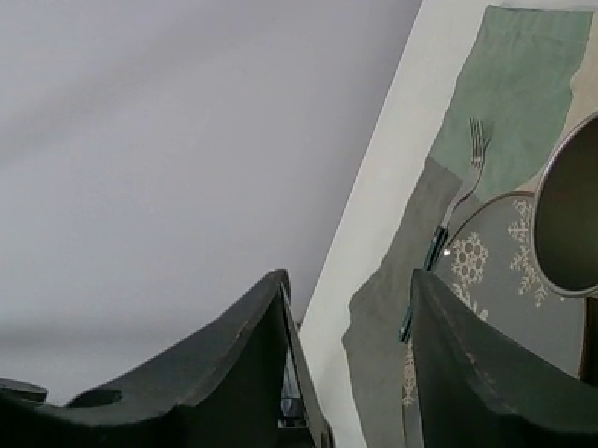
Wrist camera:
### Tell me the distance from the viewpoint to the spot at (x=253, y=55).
0.915 m

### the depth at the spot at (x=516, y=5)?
0.532 m

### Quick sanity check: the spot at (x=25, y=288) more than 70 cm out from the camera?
yes

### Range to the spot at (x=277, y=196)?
0.981 m

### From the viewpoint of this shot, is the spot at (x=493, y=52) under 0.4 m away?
no

